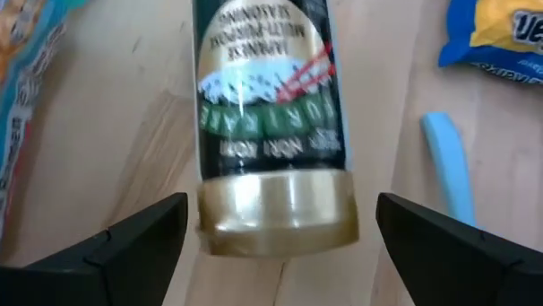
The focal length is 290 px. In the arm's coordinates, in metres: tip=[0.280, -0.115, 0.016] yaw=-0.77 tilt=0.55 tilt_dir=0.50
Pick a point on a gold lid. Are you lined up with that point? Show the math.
Gold lid: pixel (277, 212)
Spot straight below the gripper: (285, 204)
Gap right in the picture ≈ -0.010 m
Gap up in the picture ≈ -0.003 m
Picture right, in the arm's axes = (cos(yaw), sin(yaw)) = (cos(-0.77), sin(-0.77)) = (0.718, -0.696)
Picture up, in the arm's axes = (-sin(yaw), cos(yaw)) = (0.696, 0.718)
Move = gap right * picture right + gap up * picture up = -0.010 * (0.718, -0.696) + (-0.003) * (0.696, 0.718) = (-0.009, 0.005) m
New position = tip + move = (0.280, -0.115) + (-0.009, 0.005) = (0.271, -0.110) m
Distance to move = sqrt((-0.009)^2 + 0.005^2) = 0.010 m
Lined up (within 0.02 m)? 0.010 < 0.02, so yes
